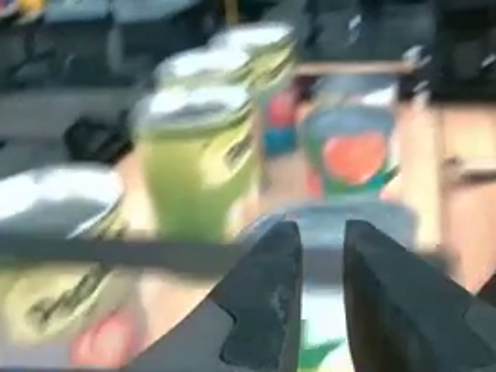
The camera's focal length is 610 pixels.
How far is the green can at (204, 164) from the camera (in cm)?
34.2
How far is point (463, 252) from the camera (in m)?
0.428
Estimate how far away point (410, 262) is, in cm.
8.7
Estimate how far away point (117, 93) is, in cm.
407.8
